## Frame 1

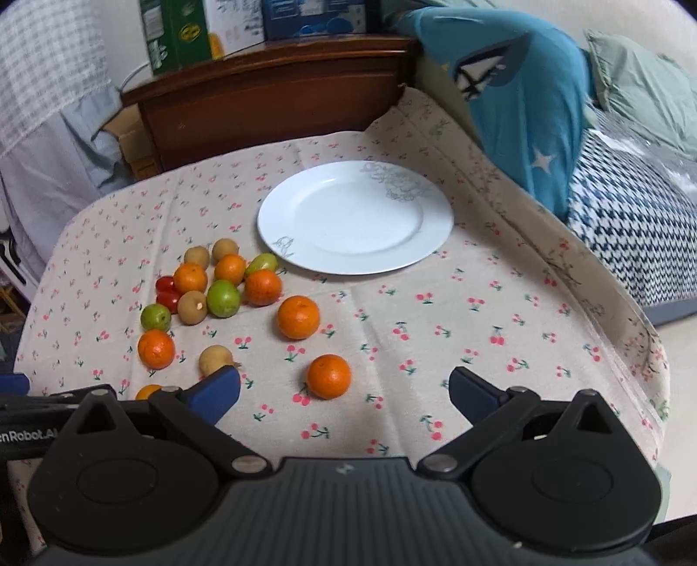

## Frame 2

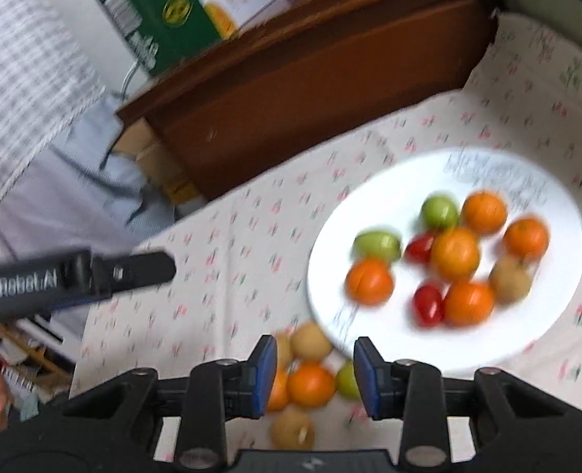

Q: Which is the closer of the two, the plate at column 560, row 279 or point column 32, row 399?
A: The plate at column 560, row 279
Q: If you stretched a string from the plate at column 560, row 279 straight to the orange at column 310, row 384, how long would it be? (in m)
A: 0.166 m
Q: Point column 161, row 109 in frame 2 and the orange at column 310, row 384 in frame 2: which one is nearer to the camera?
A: The orange at column 310, row 384 in frame 2
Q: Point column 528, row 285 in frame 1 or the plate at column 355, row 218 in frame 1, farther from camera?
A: The plate at column 355, row 218 in frame 1
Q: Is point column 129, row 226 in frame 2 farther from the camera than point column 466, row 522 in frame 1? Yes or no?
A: Yes
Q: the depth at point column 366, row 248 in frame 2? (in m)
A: 0.275 m
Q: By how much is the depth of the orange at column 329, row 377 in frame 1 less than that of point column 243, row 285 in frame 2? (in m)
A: 0.148 m
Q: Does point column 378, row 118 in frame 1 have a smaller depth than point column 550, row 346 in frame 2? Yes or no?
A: No
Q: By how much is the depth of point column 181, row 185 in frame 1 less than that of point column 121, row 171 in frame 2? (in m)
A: 0.230 m
